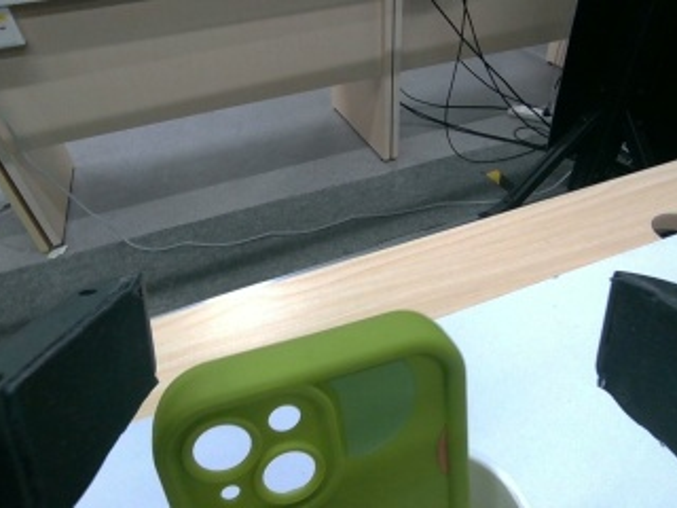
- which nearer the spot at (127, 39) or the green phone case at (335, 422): the green phone case at (335, 422)
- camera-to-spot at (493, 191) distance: 157.4 centimeters
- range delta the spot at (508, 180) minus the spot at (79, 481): 153.0 centimeters
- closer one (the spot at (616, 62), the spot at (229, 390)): the spot at (229, 390)
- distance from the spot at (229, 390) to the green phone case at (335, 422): 2.7 centimeters
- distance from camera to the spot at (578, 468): 22.6 centimeters
